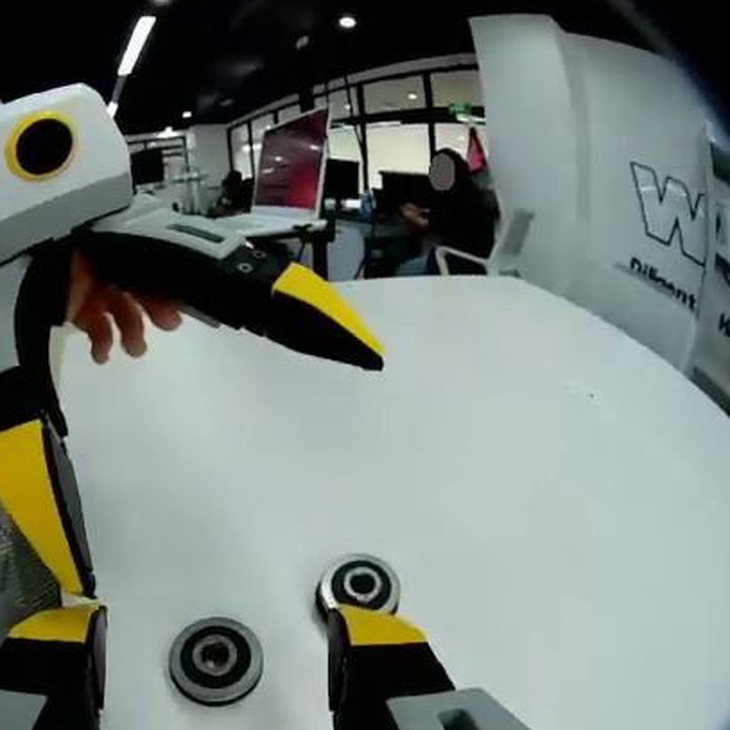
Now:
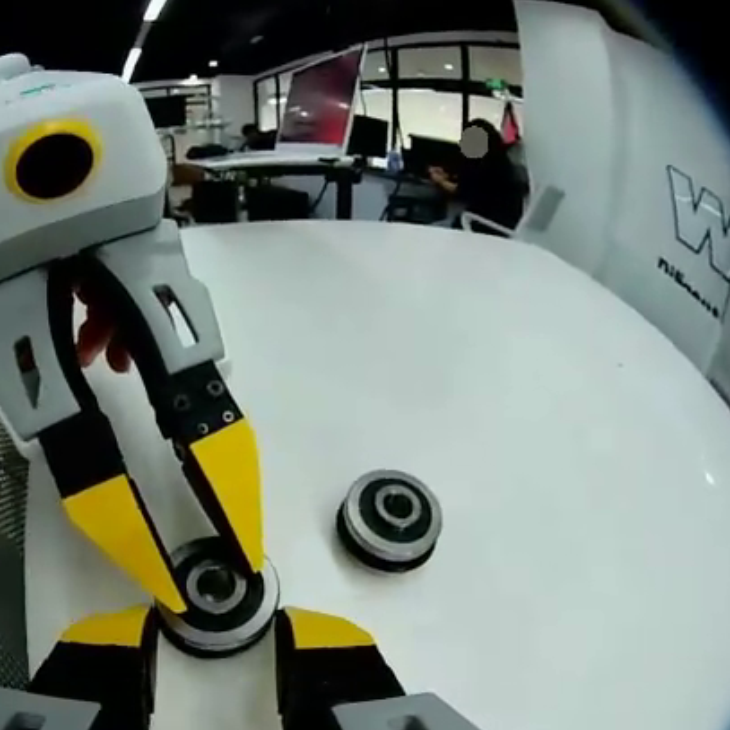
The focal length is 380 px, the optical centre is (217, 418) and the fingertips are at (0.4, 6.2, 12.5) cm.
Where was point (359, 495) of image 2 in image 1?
[331, 577]
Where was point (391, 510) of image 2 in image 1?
[357, 588]
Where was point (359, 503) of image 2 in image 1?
[331, 583]
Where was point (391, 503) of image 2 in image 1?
[357, 582]
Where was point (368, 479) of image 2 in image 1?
[340, 563]
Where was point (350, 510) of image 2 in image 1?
[324, 589]
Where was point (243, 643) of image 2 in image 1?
[238, 694]
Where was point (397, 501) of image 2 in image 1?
[362, 580]
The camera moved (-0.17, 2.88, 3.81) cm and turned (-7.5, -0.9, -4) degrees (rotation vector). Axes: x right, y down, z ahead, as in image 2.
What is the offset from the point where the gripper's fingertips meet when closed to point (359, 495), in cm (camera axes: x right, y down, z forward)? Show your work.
Same point in image 1: (331, 577)
Lens distortion: noticeable, but triangulation still works here
Corrected for the turn = (331, 577) rotated by (7.5, 0.9, 4) degrees = (323, 529)
Shift in x = 323 - 359 = -36 px
Pixels from centre = 323 - 217 = 106 px
Depth = (focal length * move right - pixels from centre * move ahead) / shift = (380 * (-0.17) - 106 * 3.81) / (-36) = (-64.6 - 403.86) / (-36) = -468.46 / (-36) = 13.0 cm
Right of the camera ~ 5.2 cm
Down from the camera ~ 2.8 cm
Offset = (right, down, depth) - fingertips = (5.2, 2.8, 13.0) - (0.4, 6.2, 12.5) = (4.8, -3.4, 0.5) cm
Would closing now pinch that exact spot? no
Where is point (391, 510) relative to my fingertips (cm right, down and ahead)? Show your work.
Same point in image 1: (357, 588)
Lens distortion: noticeable, but triangulation still works here
Corrected for the turn = (357, 588) rotated by (7.5, 0.9, 4) degrees = (347, 541)
Shift in x = 347 - 391 = -44 px
Pixels from centre = 347 - 217 = 130 px
Depth = (focal length * move right - pixels from centre * move ahead) / shift = (380 * (-0.17) - 130 * 3.81) / (-44) = (-64.6 - 495.3) / (-44) = -559.9 / (-44) = 12.7 cm
Right of the camera ~ 6.4 cm
Down from the camera ~ 3.4 cm
Offset = (right, down, depth) - fingertips = (6.4, 3.4, 12.7) - (0.4, 6.2, 12.5) = (6.0, -2.8, 0.2) cm
Would closing now pinch that exact spot? no
